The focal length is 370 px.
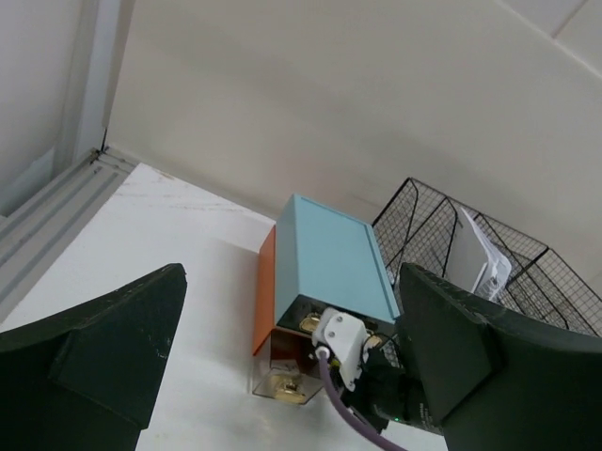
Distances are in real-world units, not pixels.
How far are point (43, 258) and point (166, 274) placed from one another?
0.461 m

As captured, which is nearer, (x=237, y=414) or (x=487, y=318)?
(x=487, y=318)

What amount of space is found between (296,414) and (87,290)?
0.320 m

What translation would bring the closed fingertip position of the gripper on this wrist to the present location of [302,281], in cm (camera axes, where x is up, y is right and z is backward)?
(-4.8, 0.4, -31.4)

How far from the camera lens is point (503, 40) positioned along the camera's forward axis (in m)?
0.615

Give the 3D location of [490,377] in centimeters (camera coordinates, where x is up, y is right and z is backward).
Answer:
(-3.1, 4.0, -7.8)

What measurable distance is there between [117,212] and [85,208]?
0.048 metres

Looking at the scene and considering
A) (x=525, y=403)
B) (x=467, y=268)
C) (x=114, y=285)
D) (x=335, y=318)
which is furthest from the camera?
(x=467, y=268)

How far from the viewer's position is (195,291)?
56.0cm

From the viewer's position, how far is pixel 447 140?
71.9cm

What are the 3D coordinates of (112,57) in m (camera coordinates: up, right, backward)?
(0.317, -0.351, -0.667)

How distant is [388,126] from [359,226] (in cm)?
21.0

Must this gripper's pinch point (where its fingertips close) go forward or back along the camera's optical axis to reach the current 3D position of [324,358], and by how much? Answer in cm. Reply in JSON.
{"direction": "forward", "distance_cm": 22.7}

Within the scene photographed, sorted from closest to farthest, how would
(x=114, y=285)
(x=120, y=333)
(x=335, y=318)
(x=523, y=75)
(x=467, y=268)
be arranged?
1. (x=120, y=333)
2. (x=335, y=318)
3. (x=114, y=285)
4. (x=467, y=268)
5. (x=523, y=75)

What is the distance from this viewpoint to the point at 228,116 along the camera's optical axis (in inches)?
27.60

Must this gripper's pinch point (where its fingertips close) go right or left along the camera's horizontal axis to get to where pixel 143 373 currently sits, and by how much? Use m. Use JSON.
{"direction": "left", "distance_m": 0.044}

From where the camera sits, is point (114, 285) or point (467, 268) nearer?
point (114, 285)

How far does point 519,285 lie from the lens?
86.2 cm

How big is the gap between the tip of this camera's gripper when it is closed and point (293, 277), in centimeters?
33.6

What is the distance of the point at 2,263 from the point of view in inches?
17.97

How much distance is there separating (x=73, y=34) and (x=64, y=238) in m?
0.366

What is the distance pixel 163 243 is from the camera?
60.0cm

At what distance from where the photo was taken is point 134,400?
0.107m

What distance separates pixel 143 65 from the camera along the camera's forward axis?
651 mm

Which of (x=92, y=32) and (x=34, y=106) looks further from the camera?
(x=92, y=32)

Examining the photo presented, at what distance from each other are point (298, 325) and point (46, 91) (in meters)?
0.579

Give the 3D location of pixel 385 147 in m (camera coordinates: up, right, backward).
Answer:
(0.164, 0.162, -0.731)
